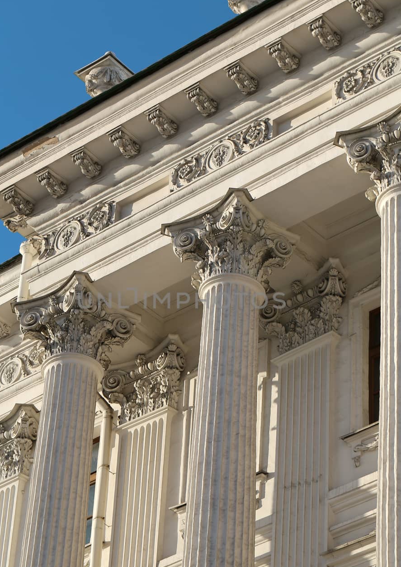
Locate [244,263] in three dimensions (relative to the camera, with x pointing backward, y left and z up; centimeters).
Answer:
(-1970, -60, 28)

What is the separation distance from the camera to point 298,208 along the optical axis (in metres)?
20.2

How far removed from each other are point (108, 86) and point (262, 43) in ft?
14.2

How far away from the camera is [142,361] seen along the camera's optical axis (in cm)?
2284

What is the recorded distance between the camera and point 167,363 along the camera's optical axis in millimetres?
22484

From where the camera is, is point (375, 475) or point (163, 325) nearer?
point (375, 475)

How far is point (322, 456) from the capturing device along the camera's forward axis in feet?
64.3

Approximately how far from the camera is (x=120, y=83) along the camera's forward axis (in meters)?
22.7

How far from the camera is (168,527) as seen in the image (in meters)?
21.0

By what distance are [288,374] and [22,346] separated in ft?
19.2

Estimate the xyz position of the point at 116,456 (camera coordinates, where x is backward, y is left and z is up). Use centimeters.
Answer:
(-2238, 129, -268)

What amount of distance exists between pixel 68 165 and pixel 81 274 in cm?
214

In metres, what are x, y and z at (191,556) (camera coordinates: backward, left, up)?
(-17.16, 0.10, -3.24)

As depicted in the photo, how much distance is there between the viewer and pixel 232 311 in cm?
1919

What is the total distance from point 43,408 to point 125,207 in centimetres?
346

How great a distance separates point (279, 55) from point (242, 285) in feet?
11.4

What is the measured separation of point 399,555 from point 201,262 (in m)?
5.98

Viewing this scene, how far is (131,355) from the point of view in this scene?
23.0m

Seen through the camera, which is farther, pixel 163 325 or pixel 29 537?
pixel 163 325

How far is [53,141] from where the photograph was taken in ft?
75.1
